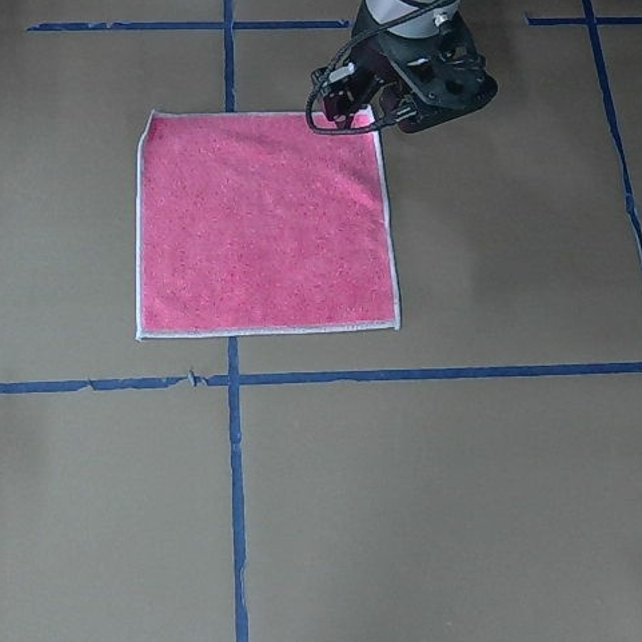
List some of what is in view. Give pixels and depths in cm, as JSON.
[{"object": "pink and grey towel", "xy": [247, 223], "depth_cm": 89.4}]
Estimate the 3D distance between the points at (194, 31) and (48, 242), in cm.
28.4
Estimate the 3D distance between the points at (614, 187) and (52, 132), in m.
0.57
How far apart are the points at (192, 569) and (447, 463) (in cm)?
23.8
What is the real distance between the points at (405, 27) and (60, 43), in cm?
42.0
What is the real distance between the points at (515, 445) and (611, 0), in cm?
53.0
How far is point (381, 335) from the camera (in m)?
0.85
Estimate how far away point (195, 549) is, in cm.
77.5
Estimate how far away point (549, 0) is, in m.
1.02
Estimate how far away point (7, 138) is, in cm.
92.4
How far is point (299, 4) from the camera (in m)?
1.01
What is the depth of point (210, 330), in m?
0.85
